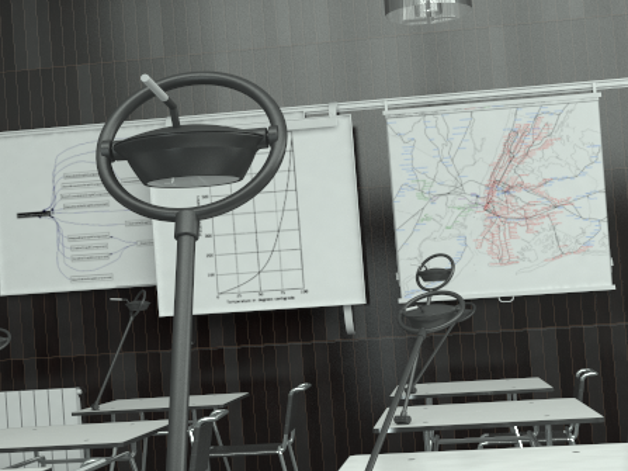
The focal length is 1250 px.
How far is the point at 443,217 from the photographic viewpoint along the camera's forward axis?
7.12 meters

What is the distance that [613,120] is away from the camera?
7.18 metres

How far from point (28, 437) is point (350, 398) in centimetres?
320

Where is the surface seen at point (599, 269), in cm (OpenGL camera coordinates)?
(160, -19, -704)

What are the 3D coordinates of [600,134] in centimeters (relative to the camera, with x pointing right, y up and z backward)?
(159, 56, -703)

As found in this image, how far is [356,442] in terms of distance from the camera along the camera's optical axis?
7.21 metres

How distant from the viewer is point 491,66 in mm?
7283

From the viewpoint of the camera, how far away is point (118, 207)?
740 centimetres

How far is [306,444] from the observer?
23.7 ft

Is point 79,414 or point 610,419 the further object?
point 610,419

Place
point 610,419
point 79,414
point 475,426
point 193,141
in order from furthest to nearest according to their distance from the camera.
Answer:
point 610,419, point 79,414, point 475,426, point 193,141

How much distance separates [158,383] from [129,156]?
6.51 m

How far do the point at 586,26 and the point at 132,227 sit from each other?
2.88 metres

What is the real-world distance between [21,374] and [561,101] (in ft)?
11.6

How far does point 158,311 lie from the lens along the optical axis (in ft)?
24.2

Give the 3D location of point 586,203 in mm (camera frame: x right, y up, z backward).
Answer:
(1521, 178, -7038)

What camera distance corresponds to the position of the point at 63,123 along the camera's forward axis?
7.53m

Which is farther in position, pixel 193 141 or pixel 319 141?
pixel 319 141

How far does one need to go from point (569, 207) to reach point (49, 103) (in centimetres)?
314

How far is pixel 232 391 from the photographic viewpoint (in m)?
7.29

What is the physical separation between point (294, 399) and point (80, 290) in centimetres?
206

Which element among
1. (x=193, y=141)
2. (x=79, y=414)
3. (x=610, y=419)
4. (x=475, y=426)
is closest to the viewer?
(x=193, y=141)

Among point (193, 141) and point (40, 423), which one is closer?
point (193, 141)
